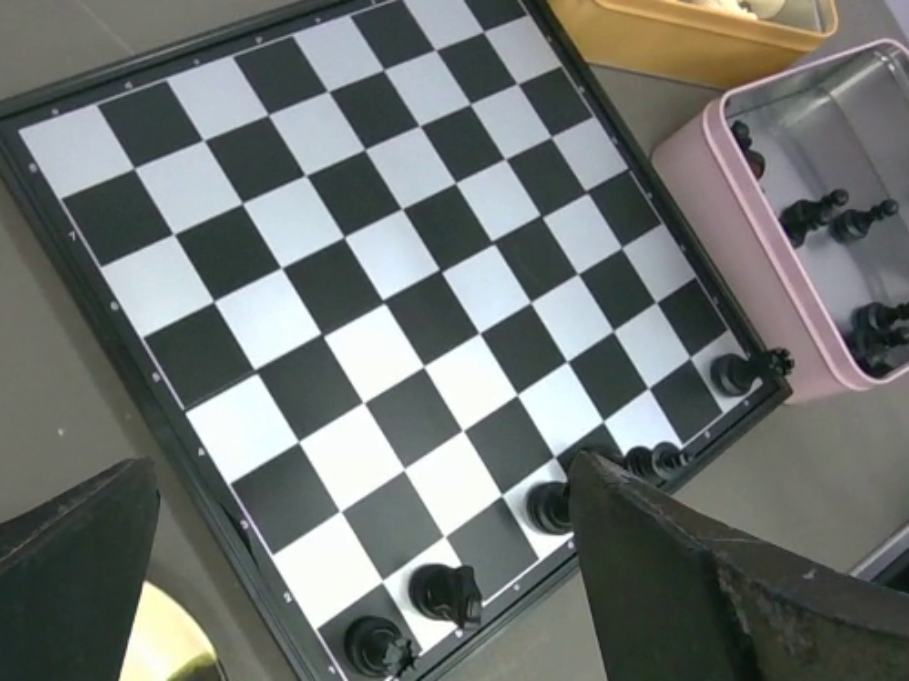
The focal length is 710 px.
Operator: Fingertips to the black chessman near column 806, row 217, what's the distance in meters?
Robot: 0.423
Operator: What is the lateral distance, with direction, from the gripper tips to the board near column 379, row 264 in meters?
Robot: right by 0.009
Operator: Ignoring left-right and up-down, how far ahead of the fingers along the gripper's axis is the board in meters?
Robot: 0.184
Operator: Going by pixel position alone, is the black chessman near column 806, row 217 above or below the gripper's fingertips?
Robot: above
